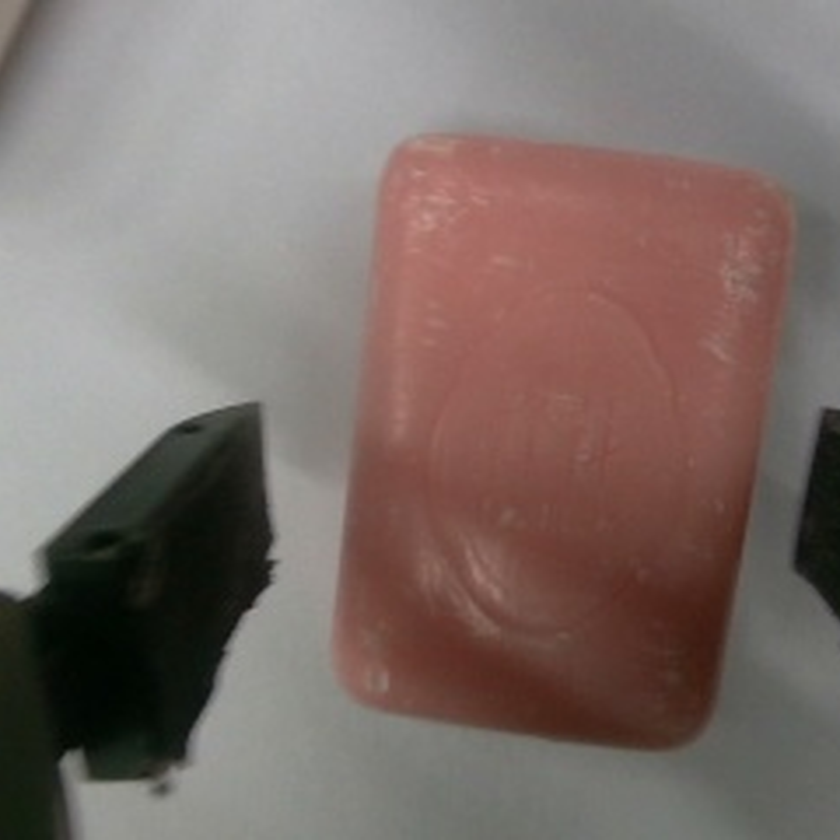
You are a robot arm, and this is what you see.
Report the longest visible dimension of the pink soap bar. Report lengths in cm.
7
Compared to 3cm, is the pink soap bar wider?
yep
